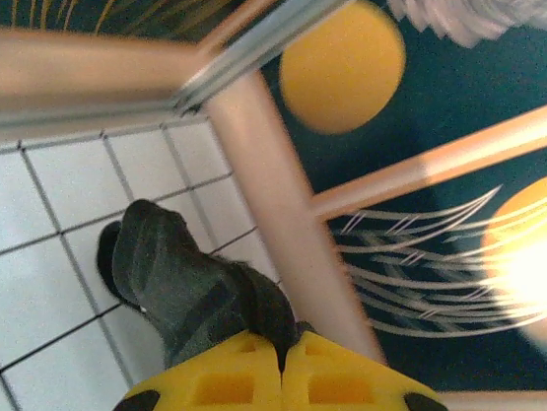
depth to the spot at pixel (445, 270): 53.4 cm.
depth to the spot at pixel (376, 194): 55.8 cm.
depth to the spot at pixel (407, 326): 58.7 cm.
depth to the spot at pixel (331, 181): 58.9 cm.
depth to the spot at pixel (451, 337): 55.4 cm.
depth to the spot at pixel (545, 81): 41.9 cm.
